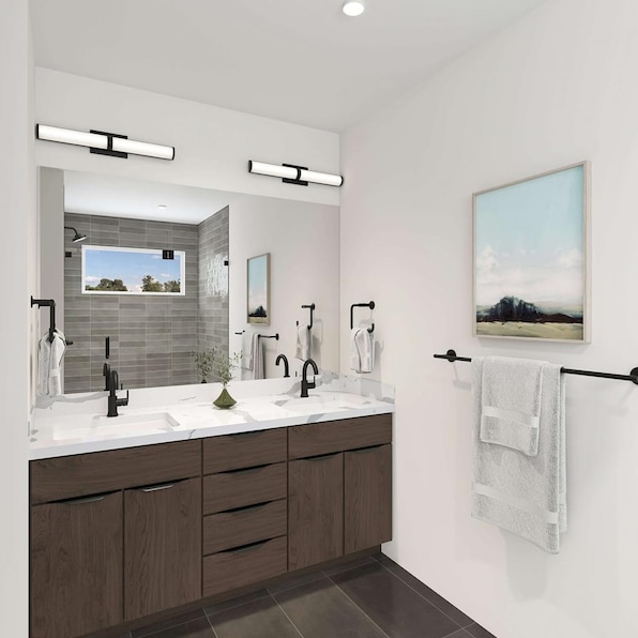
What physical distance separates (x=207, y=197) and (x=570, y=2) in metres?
1.84

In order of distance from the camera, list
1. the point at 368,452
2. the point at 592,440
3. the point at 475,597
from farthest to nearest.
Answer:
1. the point at 368,452
2. the point at 475,597
3. the point at 592,440

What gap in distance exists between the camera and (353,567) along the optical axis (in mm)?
2589

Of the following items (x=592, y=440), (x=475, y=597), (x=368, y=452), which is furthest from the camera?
(x=368, y=452)

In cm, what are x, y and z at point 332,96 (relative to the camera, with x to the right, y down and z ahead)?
(7, -118, 260)

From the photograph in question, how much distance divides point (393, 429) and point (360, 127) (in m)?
1.76

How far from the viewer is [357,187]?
2.93 m

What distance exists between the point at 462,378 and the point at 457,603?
40.9 inches

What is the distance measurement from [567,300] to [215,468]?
1590 mm

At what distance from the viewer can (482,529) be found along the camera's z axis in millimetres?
2094

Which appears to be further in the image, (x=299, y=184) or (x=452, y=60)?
(x=299, y=184)

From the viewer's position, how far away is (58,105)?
2325mm

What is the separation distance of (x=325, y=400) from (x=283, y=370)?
31 cm

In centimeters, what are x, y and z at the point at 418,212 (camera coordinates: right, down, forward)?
(50, -54, 246)

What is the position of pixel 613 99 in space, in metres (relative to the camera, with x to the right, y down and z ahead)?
(0.97, -0.72, 1.60)

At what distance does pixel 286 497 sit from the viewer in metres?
2.35

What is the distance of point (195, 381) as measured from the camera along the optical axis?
269 centimetres

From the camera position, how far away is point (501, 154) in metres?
2.01

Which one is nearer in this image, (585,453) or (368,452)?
(585,453)

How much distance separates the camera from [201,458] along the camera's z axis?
2134 millimetres

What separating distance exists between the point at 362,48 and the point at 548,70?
0.78 metres

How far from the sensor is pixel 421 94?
245cm

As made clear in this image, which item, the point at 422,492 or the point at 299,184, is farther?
the point at 299,184
